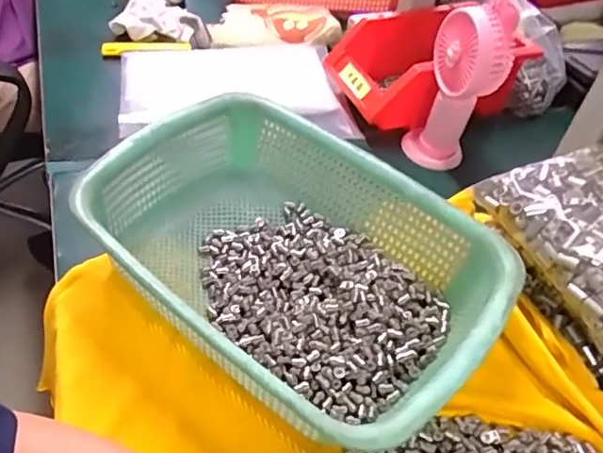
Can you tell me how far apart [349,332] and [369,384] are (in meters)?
0.042

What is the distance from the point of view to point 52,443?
0.939 ft

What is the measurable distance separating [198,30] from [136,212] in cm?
36.1

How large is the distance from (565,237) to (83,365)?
0.352 metres

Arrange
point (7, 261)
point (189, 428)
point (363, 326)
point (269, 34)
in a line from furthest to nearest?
1. point (7, 261)
2. point (269, 34)
3. point (363, 326)
4. point (189, 428)

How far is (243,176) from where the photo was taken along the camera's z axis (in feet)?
1.779

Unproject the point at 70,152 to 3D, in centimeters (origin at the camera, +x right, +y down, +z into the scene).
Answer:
(-24.6, -7.9, 57.6)

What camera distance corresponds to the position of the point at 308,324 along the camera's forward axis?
0.425 meters

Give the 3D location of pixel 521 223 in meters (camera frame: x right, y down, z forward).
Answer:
(0.157, -0.001, 0.448)

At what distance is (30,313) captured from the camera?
1.390m

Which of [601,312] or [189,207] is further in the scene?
[189,207]

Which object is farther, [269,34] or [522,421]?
[269,34]

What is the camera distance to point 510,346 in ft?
1.444

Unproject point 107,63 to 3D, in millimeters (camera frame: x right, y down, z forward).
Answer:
(-246, -205, 700)

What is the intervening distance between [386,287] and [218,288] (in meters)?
0.132

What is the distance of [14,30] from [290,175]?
807 mm

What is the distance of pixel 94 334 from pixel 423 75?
0.405 meters

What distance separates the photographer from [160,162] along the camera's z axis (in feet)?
1.573

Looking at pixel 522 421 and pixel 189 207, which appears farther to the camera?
pixel 189 207

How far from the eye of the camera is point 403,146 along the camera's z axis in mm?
638

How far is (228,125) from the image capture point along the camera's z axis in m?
0.511

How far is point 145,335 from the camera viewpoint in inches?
16.07

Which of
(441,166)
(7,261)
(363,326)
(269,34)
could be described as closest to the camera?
(363,326)
